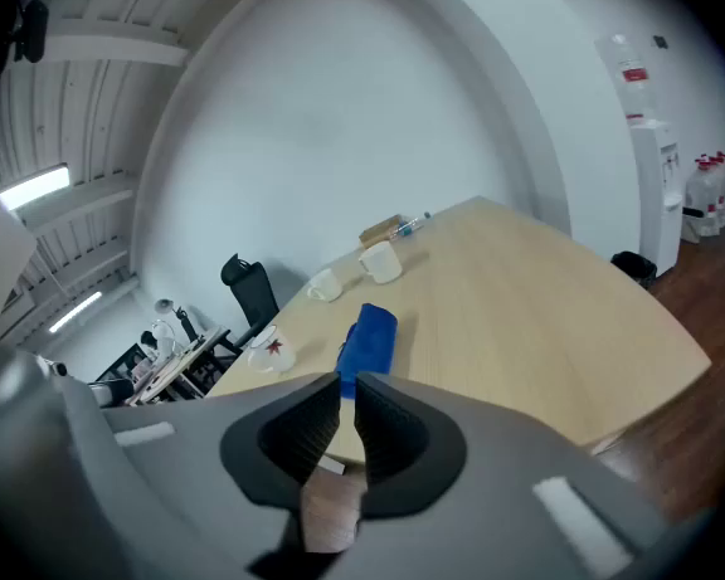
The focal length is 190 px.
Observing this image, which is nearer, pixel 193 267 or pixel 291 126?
pixel 291 126

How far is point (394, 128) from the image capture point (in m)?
0.72

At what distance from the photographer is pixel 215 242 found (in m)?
1.36

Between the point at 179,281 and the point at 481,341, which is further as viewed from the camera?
the point at 179,281

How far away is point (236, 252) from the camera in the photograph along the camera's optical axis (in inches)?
53.62

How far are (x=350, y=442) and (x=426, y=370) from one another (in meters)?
0.14

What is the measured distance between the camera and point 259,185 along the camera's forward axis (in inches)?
40.25

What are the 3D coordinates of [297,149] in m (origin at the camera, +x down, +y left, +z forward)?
(-0.782, 0.354, 0.862)

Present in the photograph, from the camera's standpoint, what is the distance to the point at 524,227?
1.253 feet

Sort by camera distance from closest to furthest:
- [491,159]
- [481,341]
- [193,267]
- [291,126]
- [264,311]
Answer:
1. [481,341]
2. [491,159]
3. [291,126]
4. [264,311]
5. [193,267]

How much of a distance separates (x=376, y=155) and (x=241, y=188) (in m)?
0.94

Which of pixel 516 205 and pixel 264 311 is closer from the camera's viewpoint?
pixel 516 205

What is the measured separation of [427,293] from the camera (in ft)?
1.30

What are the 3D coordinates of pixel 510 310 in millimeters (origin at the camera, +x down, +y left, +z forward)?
(32, -220, 245)

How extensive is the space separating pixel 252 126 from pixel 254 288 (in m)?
1.06

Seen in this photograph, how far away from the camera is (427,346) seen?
0.926ft

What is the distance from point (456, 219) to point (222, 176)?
4.955 feet

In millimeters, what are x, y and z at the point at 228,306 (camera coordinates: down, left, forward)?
(190, 1436, 1771)

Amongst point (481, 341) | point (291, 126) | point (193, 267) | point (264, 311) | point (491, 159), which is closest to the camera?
point (481, 341)

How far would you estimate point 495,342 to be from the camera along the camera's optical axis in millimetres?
221

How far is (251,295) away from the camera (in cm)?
122.4

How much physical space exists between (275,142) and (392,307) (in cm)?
114.1

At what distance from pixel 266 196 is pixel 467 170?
1169 millimetres
